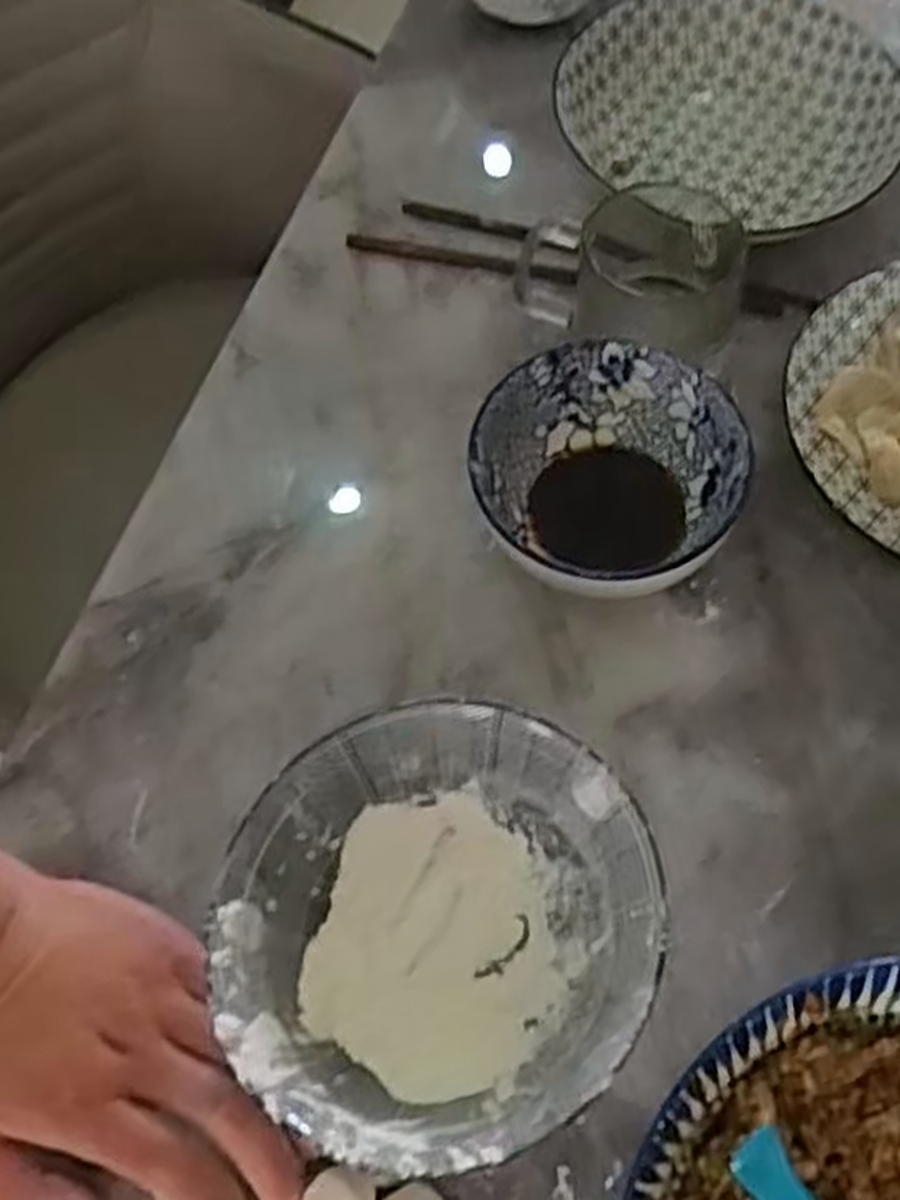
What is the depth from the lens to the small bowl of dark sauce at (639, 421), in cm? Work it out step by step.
Opposite edges: (467, 468), (754, 468)
Actual size parallel to the image plane ≈ 13.6 cm
Size in pixels = 754 - 467 = 287 px
Focal length ≈ 1090 px
Depth = focal length * actual size / size in pixels = 1090 * 13.6 / 287 = 51.7 cm
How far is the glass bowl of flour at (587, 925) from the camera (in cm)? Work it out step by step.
Opposite edges: (432, 700), (432, 1181)
Actual size parallel to the image plane ≈ 18.4 cm
Size in pixels = 1181 - 700 = 481 px
Depth = focal length * actual size / size in pixels = 1090 * 18.4 / 481 = 41.7 cm
